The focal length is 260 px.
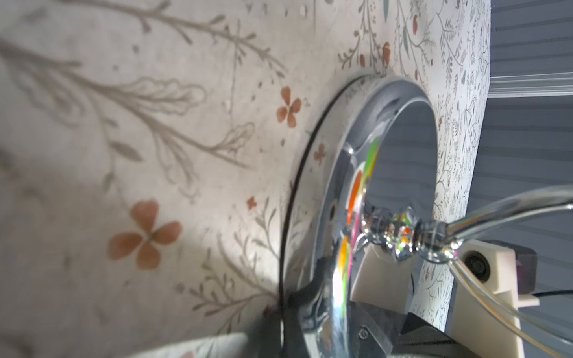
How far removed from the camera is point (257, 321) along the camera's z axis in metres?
0.091

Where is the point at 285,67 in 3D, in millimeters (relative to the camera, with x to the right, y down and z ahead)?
(0, -33, 83)

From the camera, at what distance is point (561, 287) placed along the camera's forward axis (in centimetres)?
58.4

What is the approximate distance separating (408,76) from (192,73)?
0.531ft

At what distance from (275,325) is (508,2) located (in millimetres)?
712

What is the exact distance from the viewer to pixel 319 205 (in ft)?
0.318

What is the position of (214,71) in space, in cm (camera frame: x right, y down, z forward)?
(-1.8, -2.5, 6.4)

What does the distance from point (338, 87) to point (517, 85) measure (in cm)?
85.4

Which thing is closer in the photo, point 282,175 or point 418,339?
point 282,175

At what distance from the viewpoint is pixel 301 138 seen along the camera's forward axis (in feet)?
0.311

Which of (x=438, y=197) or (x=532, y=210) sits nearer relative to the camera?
(x=532, y=210)

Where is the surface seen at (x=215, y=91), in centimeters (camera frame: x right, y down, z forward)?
(-1.7, -2.0, 6.5)

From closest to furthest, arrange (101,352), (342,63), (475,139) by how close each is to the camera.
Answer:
(101,352) → (342,63) → (475,139)

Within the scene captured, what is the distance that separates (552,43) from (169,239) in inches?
32.97

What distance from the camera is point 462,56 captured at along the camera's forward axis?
33.1cm

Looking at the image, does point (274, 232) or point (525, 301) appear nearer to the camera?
point (274, 232)

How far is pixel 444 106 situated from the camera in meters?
0.287

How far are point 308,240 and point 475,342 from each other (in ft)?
0.601

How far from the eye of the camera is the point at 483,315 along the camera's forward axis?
0.191m

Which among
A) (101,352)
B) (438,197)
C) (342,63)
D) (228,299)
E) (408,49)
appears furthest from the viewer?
(438,197)

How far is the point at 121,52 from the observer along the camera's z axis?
0.048 m

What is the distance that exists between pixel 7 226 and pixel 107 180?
1.5 cm

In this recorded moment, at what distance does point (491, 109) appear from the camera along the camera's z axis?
741 millimetres
